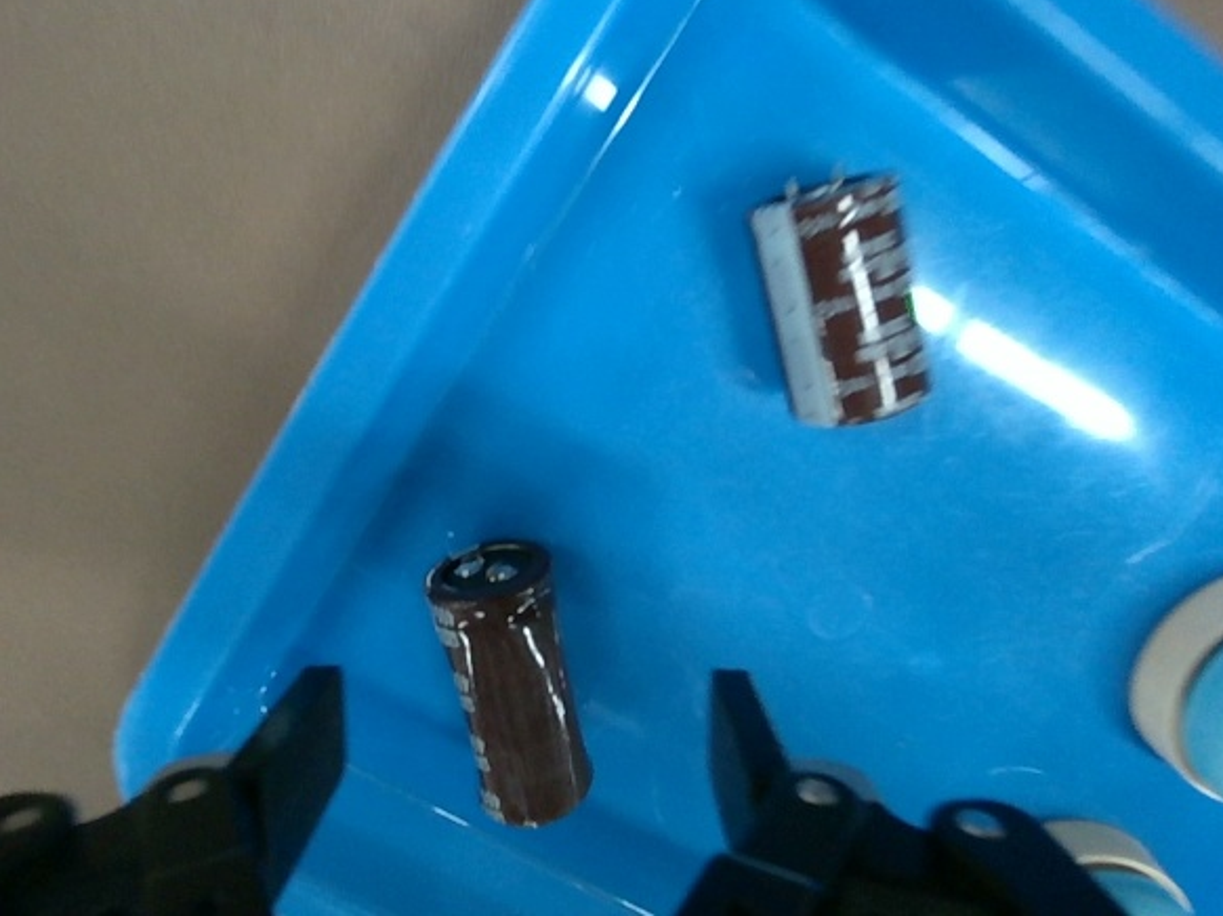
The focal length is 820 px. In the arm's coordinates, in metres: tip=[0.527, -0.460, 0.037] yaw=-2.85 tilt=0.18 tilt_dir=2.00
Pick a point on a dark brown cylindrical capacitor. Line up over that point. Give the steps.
Dark brown cylindrical capacitor: at (492, 599)
Going straight down, the gripper lands at: (527, 685)
Error right in the picture ≈ -0.006 m
Error up in the picture ≈ 0.021 m
Picture right, in the arm's axes = (cos(yaw), sin(yaw)) = (cos(-2.85), sin(-2.85)) = (-0.958, -0.287)
Picture up, in the arm's axes = (-sin(yaw), cos(yaw)) = (0.287, -0.958)
Move = error right * picture right + error up * picture up = -0.006 * (-0.958, -0.287) + 0.021 * (0.287, -0.958) = (0.012, -0.018) m
New position = tip + move = (0.527, -0.460) + (0.012, -0.018) = (0.539, -0.478) m
Length of the move = sqrt(0.012^2 + (-0.018)^2) = 0.022 m
Lined up to begin with (within 0.02 m)? 0.022 >= 0.02, so no
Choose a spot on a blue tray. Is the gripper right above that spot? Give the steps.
Blue tray: at (940, 580)
Going straight down, the gripper lands at: (527, 685)
Error right in the picture ≈ 0.103 m
Error up in the picture ≈ 0.009 m
Picture right, in the arm's axes = (cos(yaw), sin(yaw)) = (cos(-2.85), sin(-2.85)) = (-0.958, -0.287)
Picture up, in the arm's axes = (-sin(yaw), cos(yaw)) = (0.287, -0.958)
Move = error right * picture right + error up * picture up = 0.103 * (-0.958, -0.287) + 0.009 * (0.287, -0.958) = (-0.096, -0.038) m
New position = tip + move = (0.527, -0.460) + (-0.096, -0.038) = (0.431, -0.498) m
Length of the move = sqrt((-0.096)^2 + (-0.038)^2) = 0.103 m
Lined up (within 0.02 m)? 0.103 >= 0.02, so no
